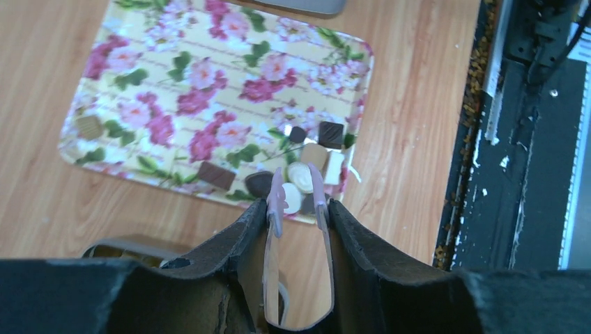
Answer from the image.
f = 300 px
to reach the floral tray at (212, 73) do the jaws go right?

Nope.

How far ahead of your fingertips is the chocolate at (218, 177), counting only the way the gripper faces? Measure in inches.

~4.3 inches.

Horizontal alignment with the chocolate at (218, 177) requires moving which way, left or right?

Left.

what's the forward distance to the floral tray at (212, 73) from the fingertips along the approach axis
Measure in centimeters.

~21.3 centimeters.

